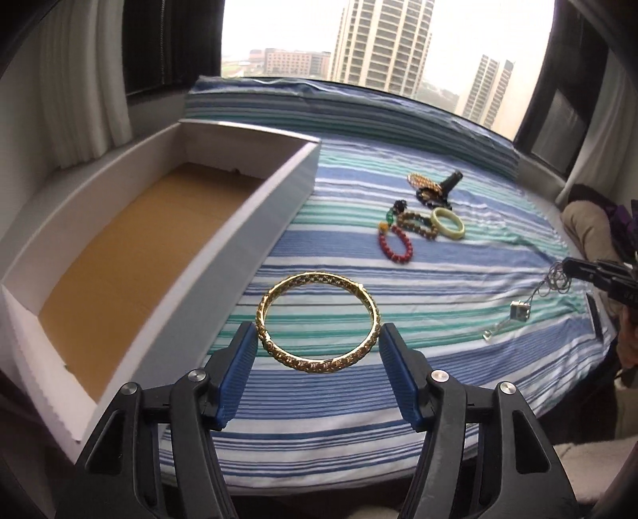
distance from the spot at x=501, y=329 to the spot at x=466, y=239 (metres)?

The 3D distance between the spot at x=501, y=329 and the spot at x=466, y=239 comes to 0.191 metres.

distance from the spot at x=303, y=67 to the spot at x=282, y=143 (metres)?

The 3D distance between the spot at x=303, y=67 and the spot at x=282, y=143 comes to 0.514 metres.

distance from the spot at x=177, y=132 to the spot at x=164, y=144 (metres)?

The 3D distance between the spot at x=177, y=132 and the spot at x=164, y=144 comes to 0.038 metres.

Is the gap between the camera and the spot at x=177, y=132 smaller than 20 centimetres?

No

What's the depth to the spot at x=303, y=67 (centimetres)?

Measured from the camera, the spot at x=303, y=67 is 61.4 centimetres away.

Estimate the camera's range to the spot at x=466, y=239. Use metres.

Looking through the camera, the spot at x=466, y=239 is about 0.408 metres away.

